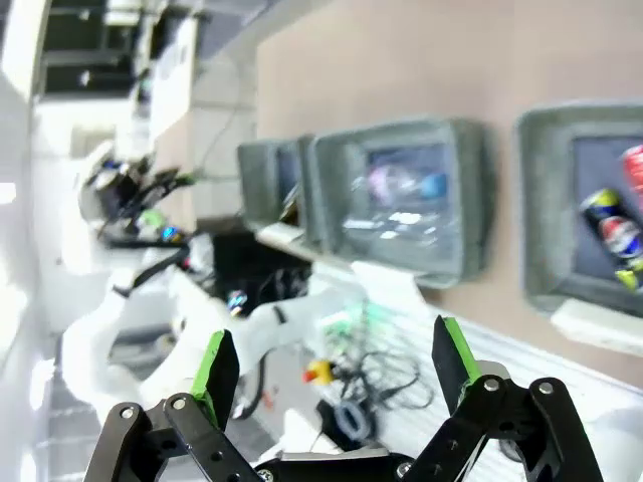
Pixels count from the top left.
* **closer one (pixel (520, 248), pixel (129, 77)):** pixel (520, 248)
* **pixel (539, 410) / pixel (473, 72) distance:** 0.502 m
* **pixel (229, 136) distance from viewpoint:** 2.103 m
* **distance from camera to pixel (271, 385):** 3.283 m
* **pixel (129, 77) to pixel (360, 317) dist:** 5.697 m
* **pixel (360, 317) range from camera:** 0.952 m
